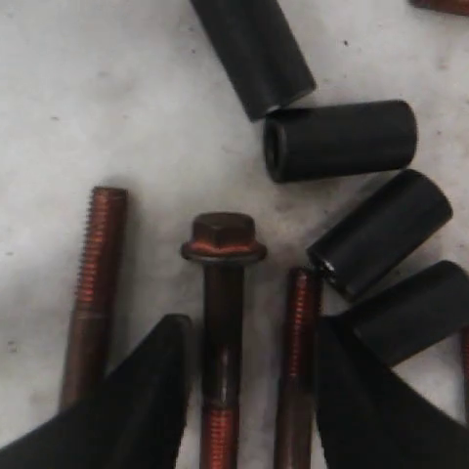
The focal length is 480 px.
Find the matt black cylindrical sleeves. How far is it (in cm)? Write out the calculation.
Position in the image: (340, 141)
Edges: (263, 146), (417, 136)
Size in pixels = sqrt((417 - 263)**2 + (146 - 136)**2) = 154 px
Actual size ~ 3.4 cm
Distance = focal length * actual size / size in pixels = 480 * 3.4 / 154 = 10.6 cm
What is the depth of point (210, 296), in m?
0.109
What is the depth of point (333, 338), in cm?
10.1
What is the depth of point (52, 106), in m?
0.106
